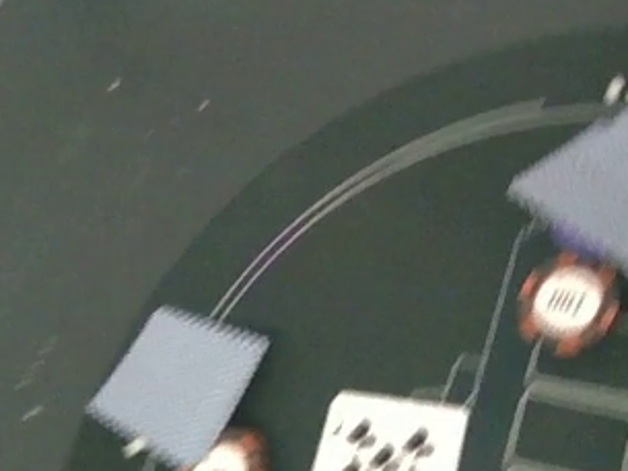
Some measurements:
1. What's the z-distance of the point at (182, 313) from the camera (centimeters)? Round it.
Approximately 43 cm.
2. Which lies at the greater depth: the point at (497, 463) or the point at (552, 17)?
My answer is the point at (552, 17).
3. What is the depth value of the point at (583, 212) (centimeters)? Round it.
The camera is 34 cm from the point at (583, 212).
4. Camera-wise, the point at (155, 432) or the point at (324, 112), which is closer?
That would be the point at (155, 432).
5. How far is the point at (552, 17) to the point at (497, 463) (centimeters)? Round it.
Around 23 cm, point to point.
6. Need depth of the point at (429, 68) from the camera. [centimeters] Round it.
Estimated at 44 cm.
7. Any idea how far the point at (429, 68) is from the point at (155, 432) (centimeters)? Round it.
Around 24 cm, point to point.
